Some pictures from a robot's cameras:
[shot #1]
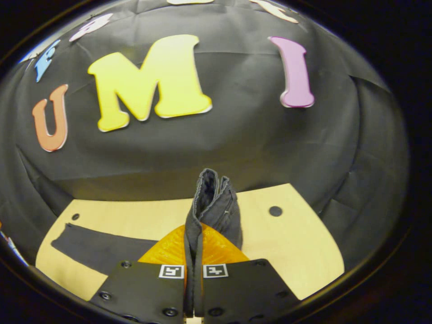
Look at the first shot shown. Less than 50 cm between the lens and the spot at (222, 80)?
Yes

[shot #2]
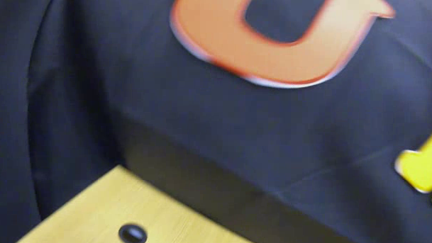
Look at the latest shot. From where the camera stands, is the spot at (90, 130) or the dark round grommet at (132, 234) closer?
The dark round grommet at (132, 234)

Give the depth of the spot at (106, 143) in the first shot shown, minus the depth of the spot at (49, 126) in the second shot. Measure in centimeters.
-18.2 cm

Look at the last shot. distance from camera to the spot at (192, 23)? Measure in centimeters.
33.7 cm

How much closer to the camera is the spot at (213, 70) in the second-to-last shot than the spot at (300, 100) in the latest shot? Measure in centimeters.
8.2 cm

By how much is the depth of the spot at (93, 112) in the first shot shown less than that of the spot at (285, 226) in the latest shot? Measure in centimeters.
14.6 cm

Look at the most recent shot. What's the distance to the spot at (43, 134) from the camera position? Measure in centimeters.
45.6 cm

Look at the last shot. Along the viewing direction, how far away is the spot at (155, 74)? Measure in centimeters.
36.7 cm

